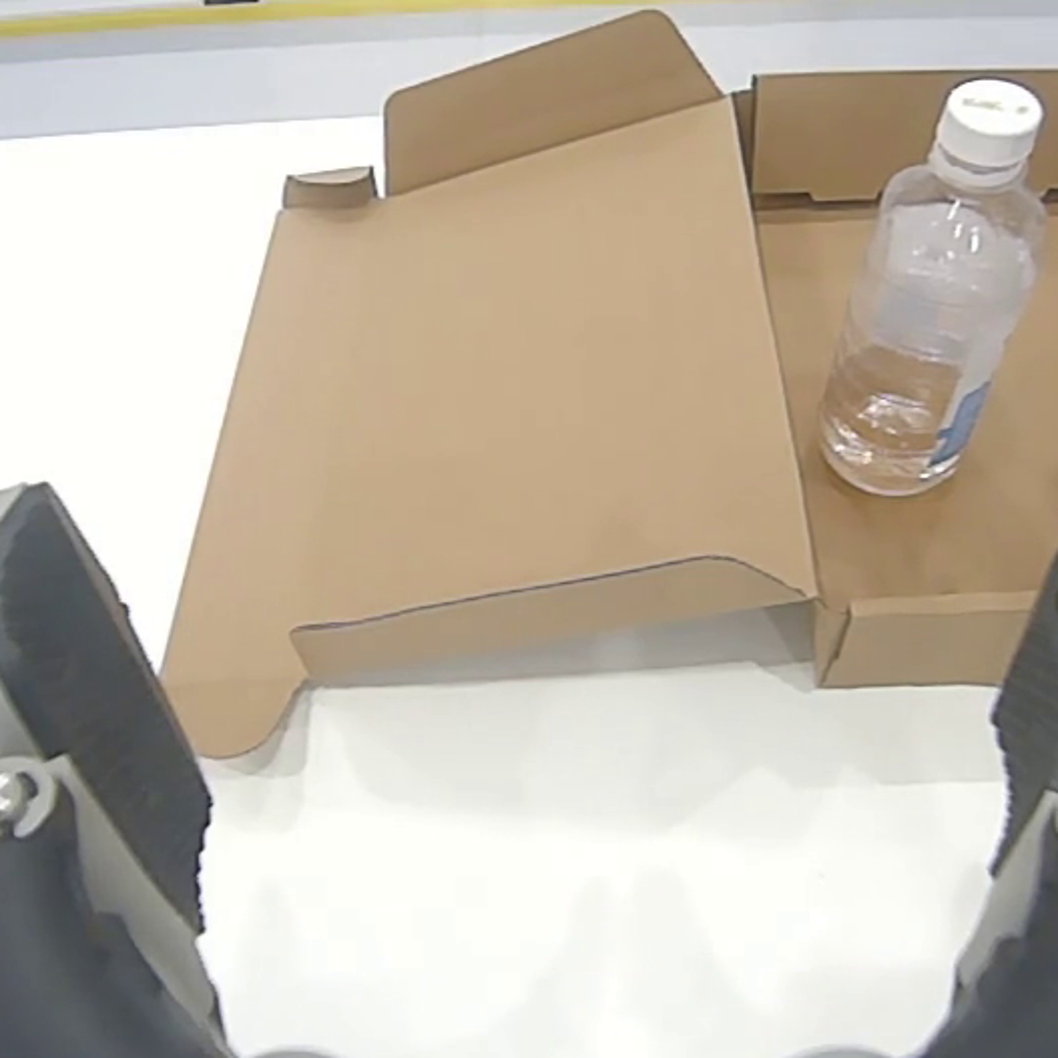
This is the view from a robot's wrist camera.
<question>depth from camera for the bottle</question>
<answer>32.5 centimeters or so.</answer>
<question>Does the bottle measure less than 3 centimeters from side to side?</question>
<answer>no</answer>
